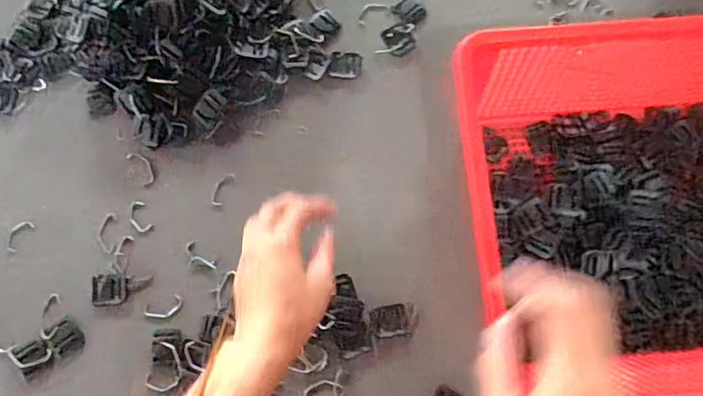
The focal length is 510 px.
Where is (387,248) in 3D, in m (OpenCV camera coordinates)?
(0.036, 0.050, 0.511)

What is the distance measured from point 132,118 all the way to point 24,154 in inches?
4.76

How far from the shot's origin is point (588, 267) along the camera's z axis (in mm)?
484

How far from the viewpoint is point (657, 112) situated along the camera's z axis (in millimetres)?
540

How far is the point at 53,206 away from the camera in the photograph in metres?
0.523

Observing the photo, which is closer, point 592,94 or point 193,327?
point 193,327

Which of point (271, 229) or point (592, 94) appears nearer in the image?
point (271, 229)

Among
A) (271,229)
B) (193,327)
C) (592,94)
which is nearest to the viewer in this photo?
(271,229)

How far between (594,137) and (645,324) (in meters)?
0.186

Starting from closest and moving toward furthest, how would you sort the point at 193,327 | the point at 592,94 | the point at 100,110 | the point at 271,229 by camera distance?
the point at 271,229
the point at 193,327
the point at 100,110
the point at 592,94

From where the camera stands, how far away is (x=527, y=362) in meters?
0.277

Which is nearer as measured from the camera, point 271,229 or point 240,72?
point 271,229

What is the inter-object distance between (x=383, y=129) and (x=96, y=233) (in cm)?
30.9

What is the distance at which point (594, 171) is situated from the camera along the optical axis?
1.680ft

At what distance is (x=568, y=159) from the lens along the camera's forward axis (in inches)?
20.46

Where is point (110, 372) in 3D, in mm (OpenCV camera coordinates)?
(-226, 164, 483)

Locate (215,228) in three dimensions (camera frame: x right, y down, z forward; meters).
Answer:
(-0.137, 0.031, 0.516)

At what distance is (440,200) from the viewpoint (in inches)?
20.55

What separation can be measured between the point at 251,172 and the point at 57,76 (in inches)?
9.31

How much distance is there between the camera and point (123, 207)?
0.523 m

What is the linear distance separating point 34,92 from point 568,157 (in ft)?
1.868

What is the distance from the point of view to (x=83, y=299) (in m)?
0.494

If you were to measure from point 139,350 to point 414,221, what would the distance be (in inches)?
11.49
